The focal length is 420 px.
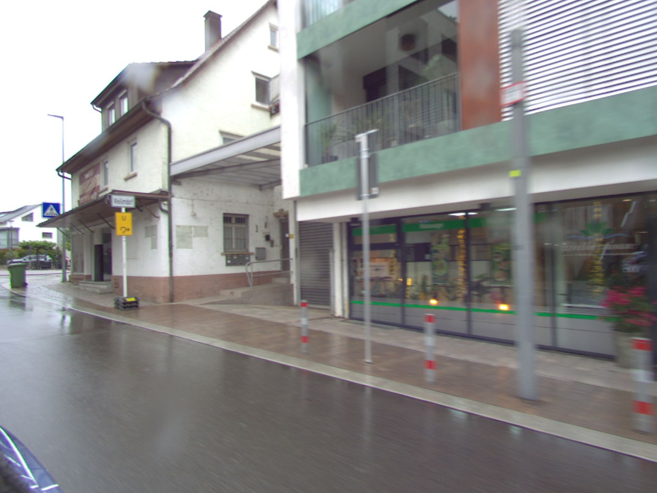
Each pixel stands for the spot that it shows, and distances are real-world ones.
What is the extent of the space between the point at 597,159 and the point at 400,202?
3047mm

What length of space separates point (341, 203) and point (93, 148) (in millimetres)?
13199

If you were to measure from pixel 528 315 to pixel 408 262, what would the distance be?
4663 millimetres

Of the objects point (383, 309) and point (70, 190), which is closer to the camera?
point (383, 309)

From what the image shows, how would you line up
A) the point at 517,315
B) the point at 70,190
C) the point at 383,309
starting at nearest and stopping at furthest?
the point at 517,315 < the point at 383,309 < the point at 70,190

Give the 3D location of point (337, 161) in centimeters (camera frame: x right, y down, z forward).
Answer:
(18, -160, 804)

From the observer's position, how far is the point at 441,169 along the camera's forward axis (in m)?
6.54

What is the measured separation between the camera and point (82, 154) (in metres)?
18.0

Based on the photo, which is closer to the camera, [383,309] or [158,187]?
[383,309]

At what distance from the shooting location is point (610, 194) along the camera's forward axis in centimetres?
619

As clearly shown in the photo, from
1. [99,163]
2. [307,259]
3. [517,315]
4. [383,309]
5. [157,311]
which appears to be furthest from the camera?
[99,163]

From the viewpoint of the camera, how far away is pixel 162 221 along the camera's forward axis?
12.6 metres

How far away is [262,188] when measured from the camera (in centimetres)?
1487

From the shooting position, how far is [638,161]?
4916mm

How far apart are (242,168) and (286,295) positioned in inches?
178

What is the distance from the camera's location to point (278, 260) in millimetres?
13933

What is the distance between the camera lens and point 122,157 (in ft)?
50.8

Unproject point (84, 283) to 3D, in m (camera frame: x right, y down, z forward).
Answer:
(-10.37, 1.52, 18.23)

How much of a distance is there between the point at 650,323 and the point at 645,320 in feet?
0.34

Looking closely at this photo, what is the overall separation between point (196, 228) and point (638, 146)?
37.8 ft

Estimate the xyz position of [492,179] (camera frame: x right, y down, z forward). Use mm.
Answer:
(2473, -991, 6188)

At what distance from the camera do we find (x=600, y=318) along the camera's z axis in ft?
20.6

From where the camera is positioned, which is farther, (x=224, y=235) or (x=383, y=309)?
(x=224, y=235)
